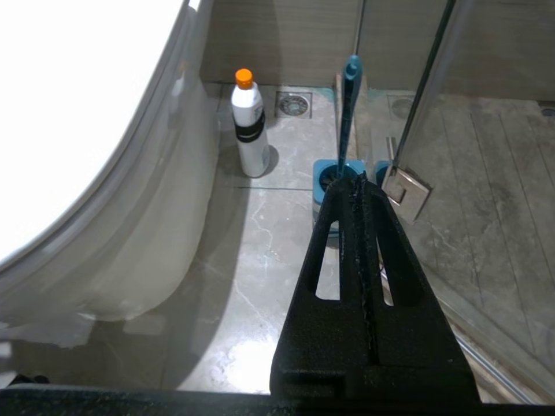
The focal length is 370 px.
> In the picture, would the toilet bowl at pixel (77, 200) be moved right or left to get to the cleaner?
right
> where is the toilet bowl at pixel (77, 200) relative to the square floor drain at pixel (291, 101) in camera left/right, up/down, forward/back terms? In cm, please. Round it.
left by 15, down by 26 and back by 60
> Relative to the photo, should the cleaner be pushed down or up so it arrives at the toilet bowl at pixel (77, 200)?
down
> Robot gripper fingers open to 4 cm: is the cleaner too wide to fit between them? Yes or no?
Yes.
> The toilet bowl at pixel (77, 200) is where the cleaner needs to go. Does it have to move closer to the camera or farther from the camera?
closer
